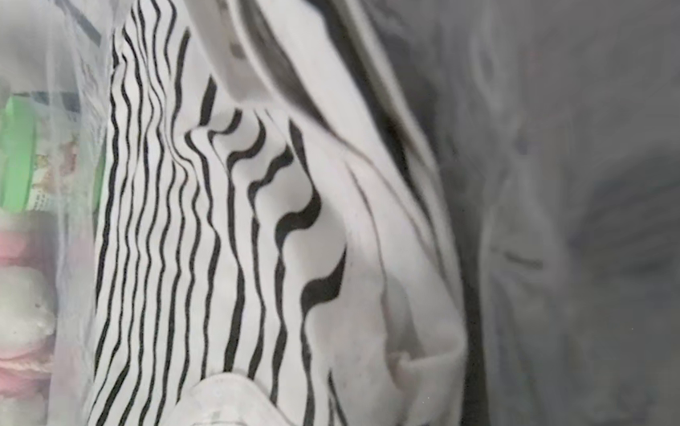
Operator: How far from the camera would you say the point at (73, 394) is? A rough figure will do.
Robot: Roughly 37 centimeters
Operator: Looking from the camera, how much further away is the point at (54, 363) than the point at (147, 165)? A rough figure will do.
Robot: Roughly 12 centimeters
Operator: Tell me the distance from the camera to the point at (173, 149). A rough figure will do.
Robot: Roughly 22 centimeters
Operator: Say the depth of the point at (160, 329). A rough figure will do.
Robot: Roughly 22 centimeters
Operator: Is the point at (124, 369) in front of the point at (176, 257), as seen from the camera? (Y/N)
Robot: N
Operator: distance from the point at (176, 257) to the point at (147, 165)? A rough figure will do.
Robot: Roughly 6 centimeters
